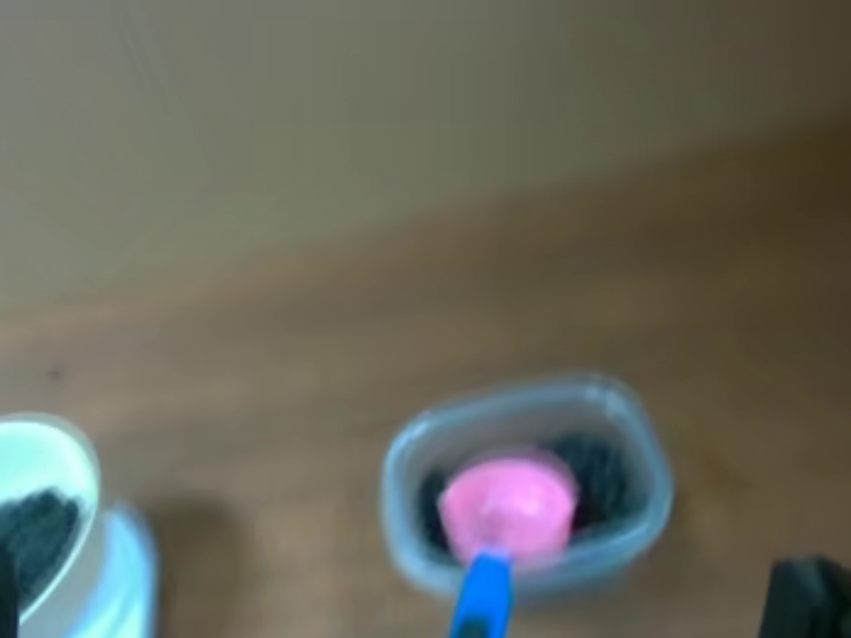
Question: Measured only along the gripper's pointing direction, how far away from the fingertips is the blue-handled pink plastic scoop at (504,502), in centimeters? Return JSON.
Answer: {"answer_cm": 30.8}

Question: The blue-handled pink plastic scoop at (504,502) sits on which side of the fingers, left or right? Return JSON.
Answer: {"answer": "right"}

